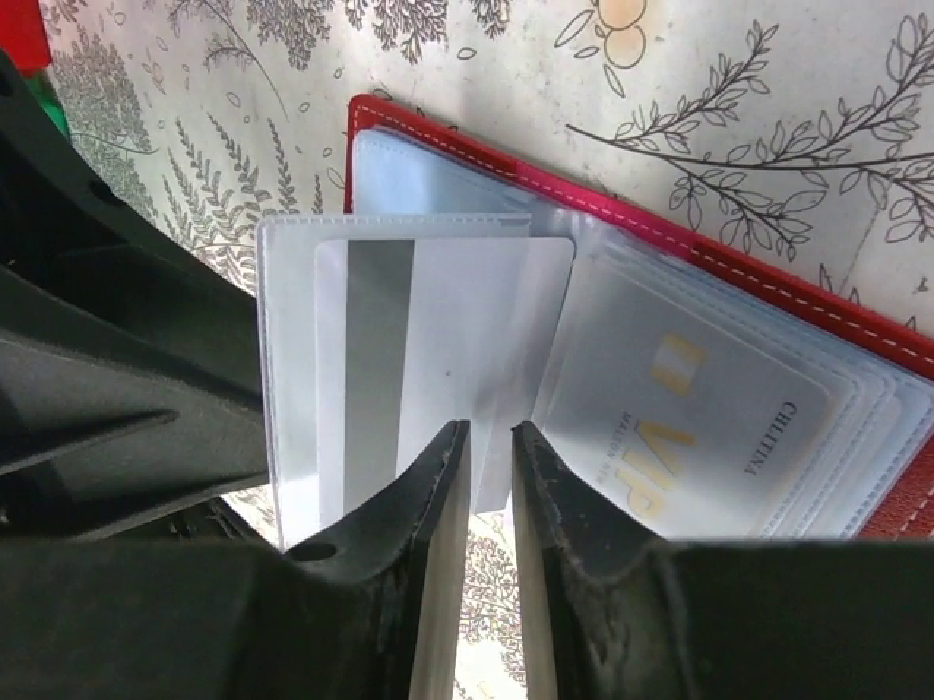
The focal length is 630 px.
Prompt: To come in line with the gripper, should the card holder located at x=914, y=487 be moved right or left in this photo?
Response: left

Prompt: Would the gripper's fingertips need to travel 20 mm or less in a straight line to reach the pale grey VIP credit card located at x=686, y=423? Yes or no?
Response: no

